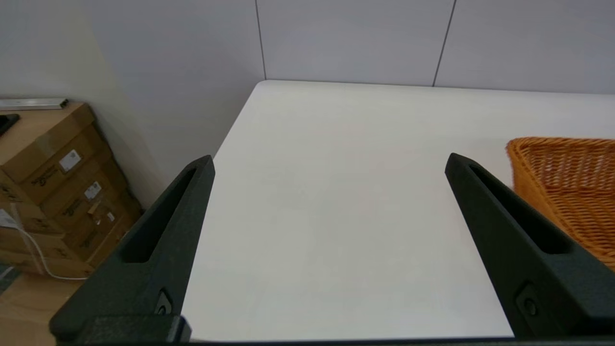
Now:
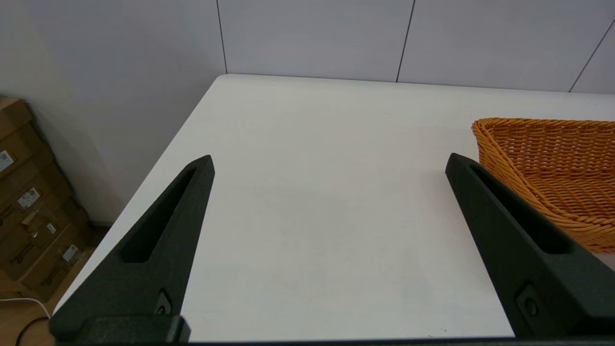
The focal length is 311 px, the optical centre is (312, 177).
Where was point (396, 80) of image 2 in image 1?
[432, 83]
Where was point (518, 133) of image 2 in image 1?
[556, 153]
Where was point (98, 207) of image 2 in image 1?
[149, 197]
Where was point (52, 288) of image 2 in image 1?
hidden
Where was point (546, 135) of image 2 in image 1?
[587, 154]
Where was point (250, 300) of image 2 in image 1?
[289, 310]
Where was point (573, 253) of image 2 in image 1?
on the gripper
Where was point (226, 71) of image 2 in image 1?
[265, 77]
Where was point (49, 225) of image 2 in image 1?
[109, 213]
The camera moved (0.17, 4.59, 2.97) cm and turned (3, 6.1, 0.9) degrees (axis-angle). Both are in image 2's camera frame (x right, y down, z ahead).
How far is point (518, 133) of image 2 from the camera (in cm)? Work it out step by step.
In image 1: (556, 153)
Lens distortion: small
Corrected for the turn = (556, 153) rotated by (-3, -6.1, -0.9) degrees = (506, 167)
Shift in y = 167 - 133 = 34 px
Pixels from centre = 167 - 177 = -10 px
Depth = (focal length * move down - pixels from centre * move ahead) / shift = (311 * 4.59 - (-10) * 2.97) / 34 = (1427.49 - (-29.7)) / 34 = 1457.19 / 34 = 42.9 cm
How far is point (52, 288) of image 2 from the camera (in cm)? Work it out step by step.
In image 1: hidden, so can't triangulate
Depth by eye ~ 104.6 cm
